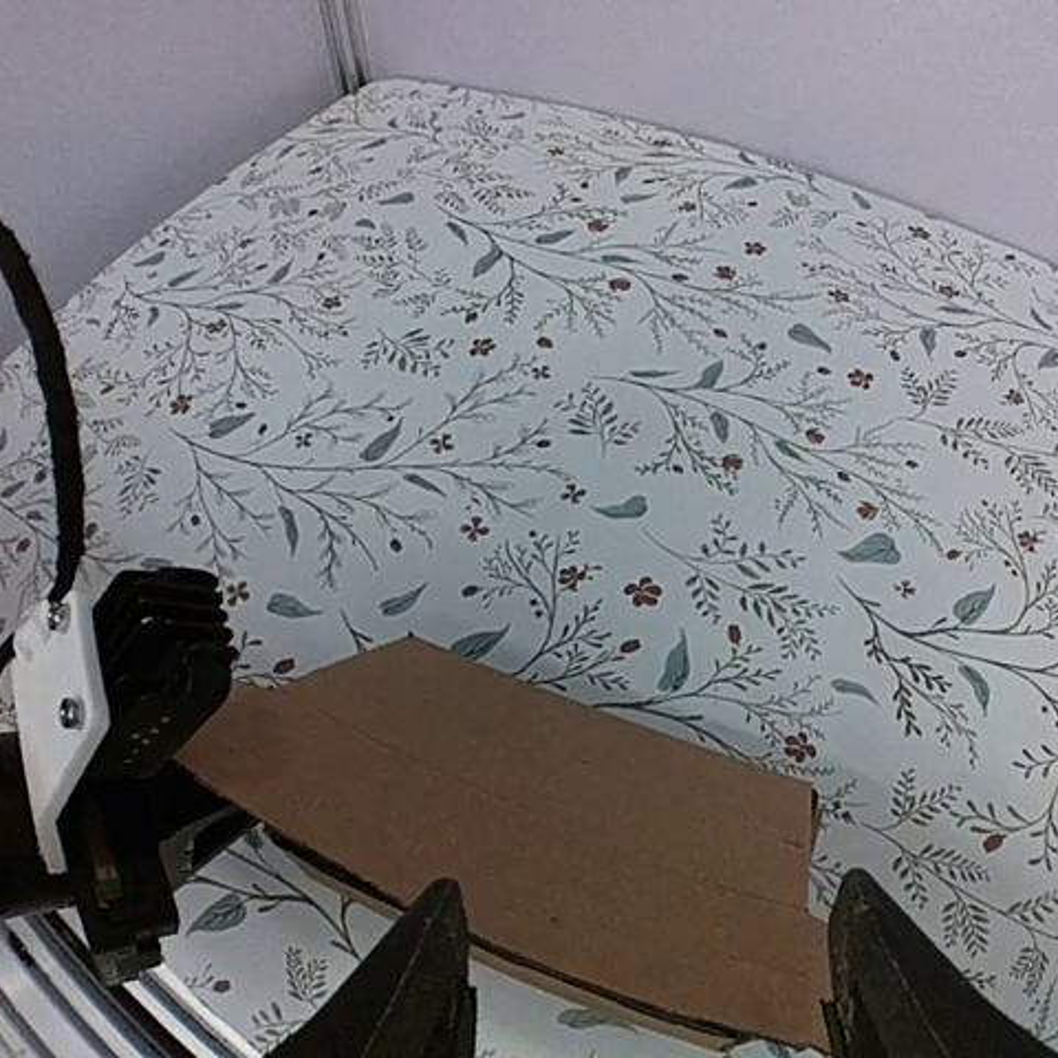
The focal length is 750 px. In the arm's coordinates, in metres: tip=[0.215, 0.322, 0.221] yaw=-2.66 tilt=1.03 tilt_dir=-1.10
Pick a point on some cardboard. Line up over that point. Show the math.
Cardboard: pixel (631, 865)
Where the gripper would land: (643, 938)
Offset right in the image ≈ -0.003 m
Offset up in the image ≈ 0.022 m
Image right, in the arm's axes = (cos(yaw), sin(yaw)) = (cos(-2.66), sin(-2.66)) = (-0.886, -0.463)
Image up, in the arm's axes = (-sin(yaw), cos(yaw)) = (0.463, -0.886)
Move = offset right × image right + offset up × image up = -0.003 × (-0.886, -0.463) + 0.022 × (0.463, -0.886) = (0.013, -0.018) m
New position = tip + move = (0.215, 0.322) + (0.013, -0.018) = (0.228, 0.304) m
Distance to move = √(0.013² + (-0.018)²) = 0.022 m
Lined up before the move (within 0.02 m)? 0.022 ≥ 0.02, so no
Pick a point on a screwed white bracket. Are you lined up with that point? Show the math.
Screwed white bracket: pixel (58, 693)
Where the gripper would land: (643, 938)
Offset right in the image ≈ -0.131 m
Offset up in the image ≈ 0.036 m
Image right, in the arm's axes = (cos(yaw), sin(yaw)) = (cos(-2.66), sin(-2.66)) = (-0.886, -0.463)
Image up, in the arm's axes = (-sin(yaw), cos(yaw)) = (0.463, -0.886)
Move = offset right × image right + offset up × image up = -0.131 × (-0.886, -0.463) + 0.036 × (0.463, -0.886) = (0.133, 0.029) m
New position = tip + move = (0.215, 0.322) + (0.133, 0.029) = (0.348, 0.351) m
Distance to move = √(0.133² + 0.029²) = 0.136 m
Lined up (within 0.02 m)? 0.136 ≥ 0.02, so no
